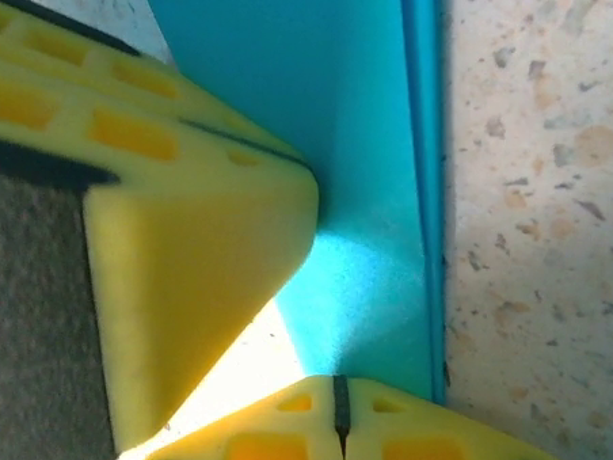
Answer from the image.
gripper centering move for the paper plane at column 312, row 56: left 0 inches, up 2 inches
